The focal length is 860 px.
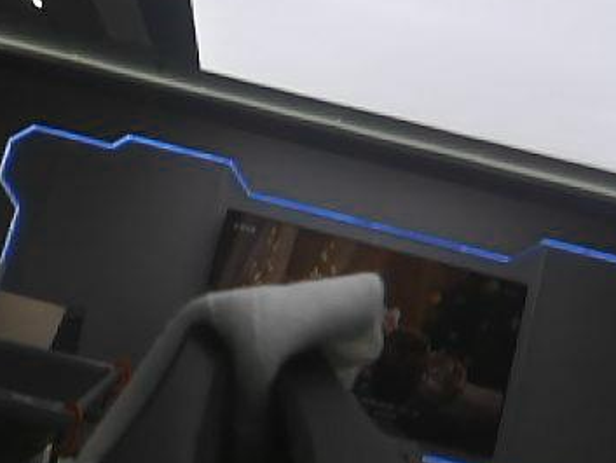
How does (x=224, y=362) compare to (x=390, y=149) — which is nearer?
(x=224, y=362)

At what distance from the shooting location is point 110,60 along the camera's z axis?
5695 millimetres

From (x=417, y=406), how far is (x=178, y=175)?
2.156 metres

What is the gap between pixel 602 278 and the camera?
5.679 meters

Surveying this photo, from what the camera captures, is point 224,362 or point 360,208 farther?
point 360,208

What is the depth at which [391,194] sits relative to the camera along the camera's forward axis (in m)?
5.797

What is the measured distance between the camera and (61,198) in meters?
5.822

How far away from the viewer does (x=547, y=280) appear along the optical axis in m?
5.674

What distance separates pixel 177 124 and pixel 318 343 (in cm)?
594.0

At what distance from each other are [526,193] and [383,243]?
3.266 ft

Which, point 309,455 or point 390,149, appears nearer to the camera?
point 309,455

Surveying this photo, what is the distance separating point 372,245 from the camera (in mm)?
5734

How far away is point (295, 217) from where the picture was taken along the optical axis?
577.7cm

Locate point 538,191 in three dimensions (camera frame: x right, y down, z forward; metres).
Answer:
(1.502, -0.271, 5.802)

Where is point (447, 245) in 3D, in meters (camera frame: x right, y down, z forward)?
(0.902, 0.085, 5.725)

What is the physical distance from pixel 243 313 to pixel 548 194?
19.397ft

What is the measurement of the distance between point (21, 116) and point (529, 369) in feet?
12.412

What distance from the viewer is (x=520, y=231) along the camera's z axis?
575.0 centimetres

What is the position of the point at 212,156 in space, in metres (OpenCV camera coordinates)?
(-0.659, -0.515, 5.876)

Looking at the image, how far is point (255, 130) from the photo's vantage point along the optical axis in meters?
5.895
